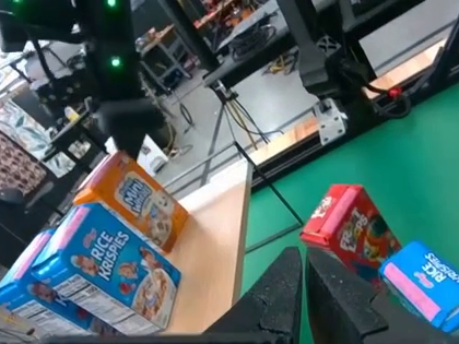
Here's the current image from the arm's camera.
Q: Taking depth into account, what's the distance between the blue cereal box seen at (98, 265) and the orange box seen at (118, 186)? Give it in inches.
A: 5.3
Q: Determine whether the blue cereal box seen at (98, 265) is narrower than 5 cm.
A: no
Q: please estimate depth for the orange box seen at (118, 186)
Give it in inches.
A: 16.3
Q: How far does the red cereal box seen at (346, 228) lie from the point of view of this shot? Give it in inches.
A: 13.6
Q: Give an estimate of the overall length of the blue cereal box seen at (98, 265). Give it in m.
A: 0.129
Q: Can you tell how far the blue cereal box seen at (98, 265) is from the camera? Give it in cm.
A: 30.6
